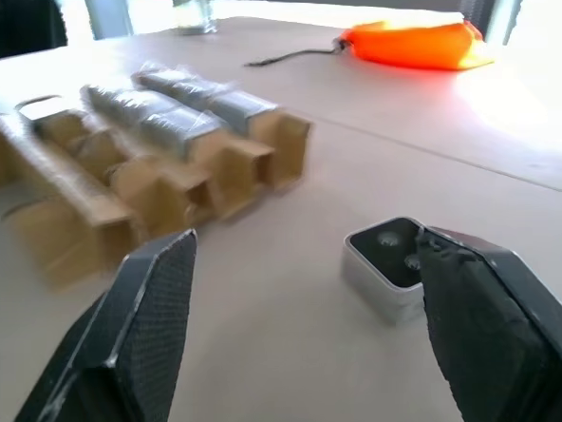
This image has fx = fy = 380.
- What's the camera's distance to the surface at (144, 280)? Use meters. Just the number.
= 0.067
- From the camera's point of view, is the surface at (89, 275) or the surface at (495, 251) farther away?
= surface at (89, 275)
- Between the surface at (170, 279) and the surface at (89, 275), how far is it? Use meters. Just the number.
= 0.116
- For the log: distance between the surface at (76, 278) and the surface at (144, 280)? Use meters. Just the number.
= 0.126
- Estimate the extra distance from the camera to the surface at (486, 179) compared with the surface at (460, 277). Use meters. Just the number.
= 0.162
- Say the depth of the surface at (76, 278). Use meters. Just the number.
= 0.170
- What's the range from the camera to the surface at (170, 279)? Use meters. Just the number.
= 0.079
